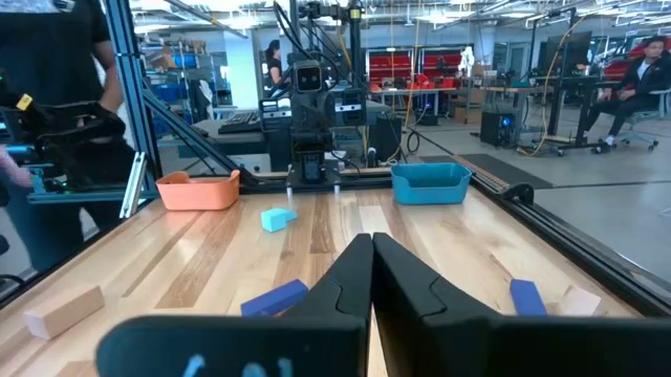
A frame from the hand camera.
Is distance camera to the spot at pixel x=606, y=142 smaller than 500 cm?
Yes

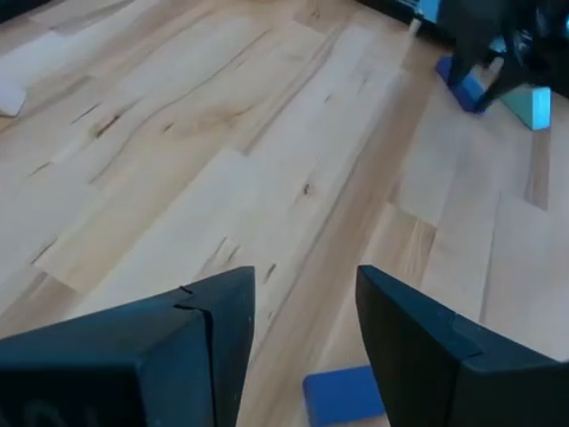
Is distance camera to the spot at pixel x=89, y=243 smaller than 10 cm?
No

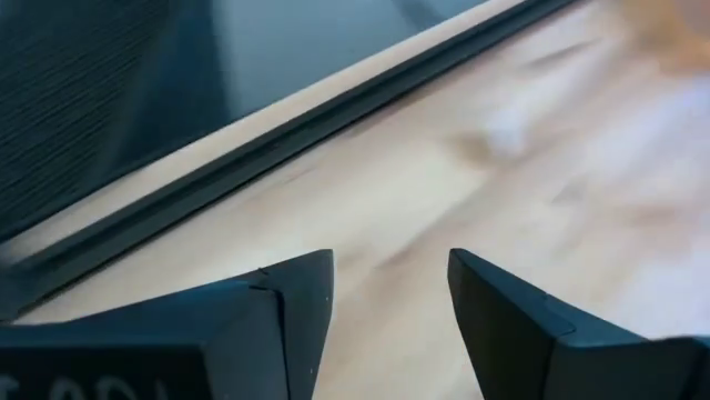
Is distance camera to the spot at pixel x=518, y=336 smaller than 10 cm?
Yes

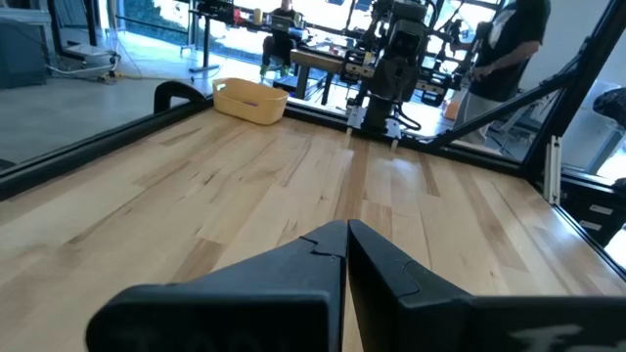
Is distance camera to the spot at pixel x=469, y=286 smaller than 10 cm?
No

